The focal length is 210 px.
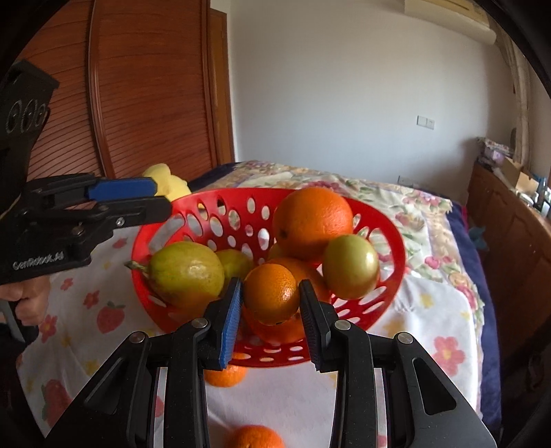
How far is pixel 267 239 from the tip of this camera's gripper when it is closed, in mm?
161

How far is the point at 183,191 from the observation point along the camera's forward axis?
2.379 ft

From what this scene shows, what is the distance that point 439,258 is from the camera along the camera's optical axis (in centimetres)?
60.9

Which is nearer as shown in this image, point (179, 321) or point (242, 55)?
point (179, 321)

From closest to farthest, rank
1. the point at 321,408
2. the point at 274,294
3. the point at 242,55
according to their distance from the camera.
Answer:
the point at 274,294
the point at 321,408
the point at 242,55

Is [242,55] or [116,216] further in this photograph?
[242,55]

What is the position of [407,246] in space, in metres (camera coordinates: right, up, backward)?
(0.522, -0.068, -0.680)

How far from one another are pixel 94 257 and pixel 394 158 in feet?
6.665

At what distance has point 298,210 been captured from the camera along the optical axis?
17.9cm

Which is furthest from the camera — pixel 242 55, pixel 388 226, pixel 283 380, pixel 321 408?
pixel 242 55

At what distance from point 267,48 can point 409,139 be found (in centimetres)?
154.1

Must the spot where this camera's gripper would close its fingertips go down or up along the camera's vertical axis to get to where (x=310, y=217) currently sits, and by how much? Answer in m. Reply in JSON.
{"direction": "up", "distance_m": 0.045}

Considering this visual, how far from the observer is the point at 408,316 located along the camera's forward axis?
194 mm

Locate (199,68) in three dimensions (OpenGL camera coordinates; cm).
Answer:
(-39.3, 89.7, -88.9)

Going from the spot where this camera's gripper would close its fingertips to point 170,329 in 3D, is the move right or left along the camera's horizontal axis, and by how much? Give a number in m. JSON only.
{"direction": "left", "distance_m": 0.064}

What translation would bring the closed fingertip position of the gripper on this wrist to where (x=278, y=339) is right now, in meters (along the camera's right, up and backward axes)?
(0.006, -0.052, -0.024)

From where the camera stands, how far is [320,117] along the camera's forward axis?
1.696 metres

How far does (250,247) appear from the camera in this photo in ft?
0.936

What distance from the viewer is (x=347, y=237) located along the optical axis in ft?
0.505

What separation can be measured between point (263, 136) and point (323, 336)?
2209 mm

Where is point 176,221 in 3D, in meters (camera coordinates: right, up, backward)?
(-0.180, 0.013, -0.380)

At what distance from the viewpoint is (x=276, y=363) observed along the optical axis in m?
0.101

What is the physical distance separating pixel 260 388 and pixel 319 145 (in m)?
1.992

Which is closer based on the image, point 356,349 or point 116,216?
point 356,349

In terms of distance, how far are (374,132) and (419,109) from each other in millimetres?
486

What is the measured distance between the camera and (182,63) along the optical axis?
0.780m

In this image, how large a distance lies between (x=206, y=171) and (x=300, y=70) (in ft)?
4.216
